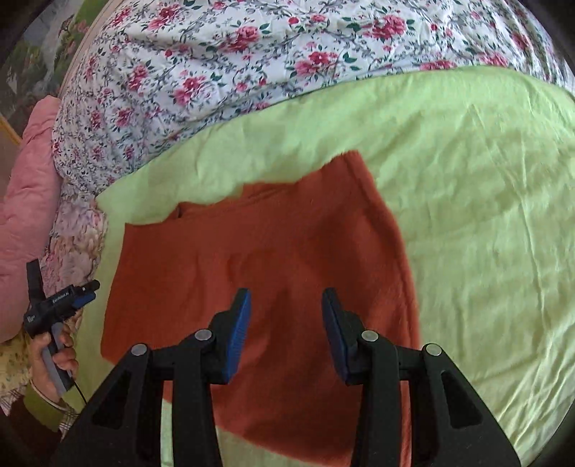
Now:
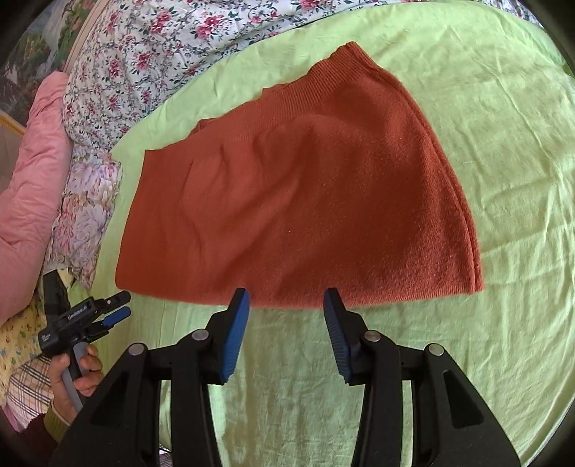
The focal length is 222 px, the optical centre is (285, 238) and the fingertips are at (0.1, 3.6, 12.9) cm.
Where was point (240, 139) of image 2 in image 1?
[215, 255]
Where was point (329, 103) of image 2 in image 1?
[312, 242]
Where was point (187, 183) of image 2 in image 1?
[165, 281]
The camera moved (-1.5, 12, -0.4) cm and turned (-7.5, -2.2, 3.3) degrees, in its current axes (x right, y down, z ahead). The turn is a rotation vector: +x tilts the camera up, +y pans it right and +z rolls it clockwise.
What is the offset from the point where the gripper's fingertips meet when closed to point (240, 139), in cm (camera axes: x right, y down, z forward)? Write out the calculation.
Same point in image 1: (215, 255)
Lens distortion: too large to triangulate
Depth by eye ≈ 27.8 cm
Right of the camera ≈ -6.1 cm
Down from the camera ≈ -13.4 cm
Offset = (right, down, depth) - fingertips = (-6.1, -13.4, 27.8) - (0.1, 3.6, 12.9) = (-6.2, -17.0, 14.9) cm
Between the fingers? no
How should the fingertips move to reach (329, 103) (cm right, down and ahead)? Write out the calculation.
Same point in image 1: (312, 242)
Lens distortion: too large to triangulate
Depth by eye ≈ 20.1 cm
Right of the camera ≈ 4.6 cm
Down from the camera ≈ -14.3 cm
Offset = (right, down, depth) - fingertips = (4.6, -14.3, 20.1) - (0.1, 3.6, 12.9) = (4.5, -17.9, 7.2) cm
Between the fingers? no
